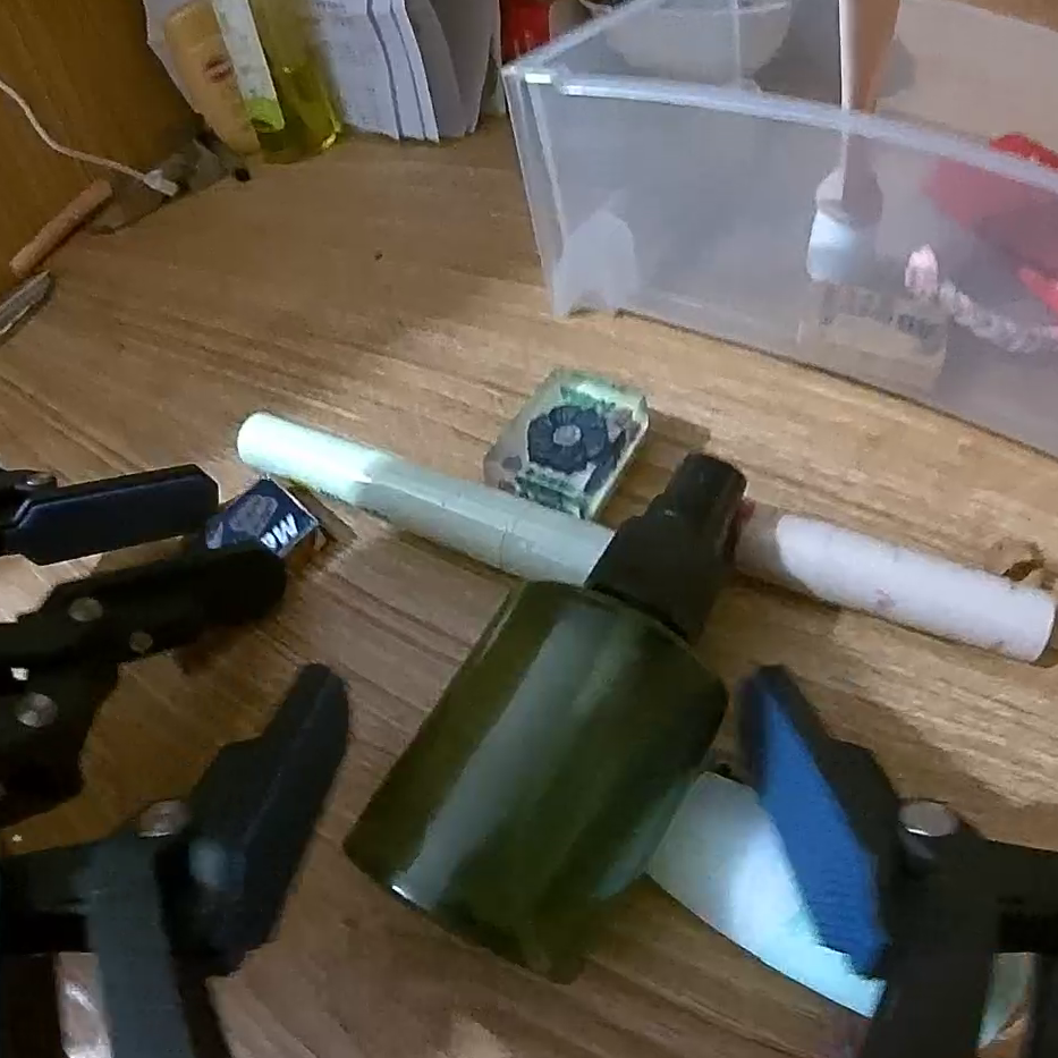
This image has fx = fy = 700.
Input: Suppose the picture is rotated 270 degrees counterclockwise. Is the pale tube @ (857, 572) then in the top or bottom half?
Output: bottom
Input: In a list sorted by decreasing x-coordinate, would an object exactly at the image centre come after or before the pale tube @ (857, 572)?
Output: after
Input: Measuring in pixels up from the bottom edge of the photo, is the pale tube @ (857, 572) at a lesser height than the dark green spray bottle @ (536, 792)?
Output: no
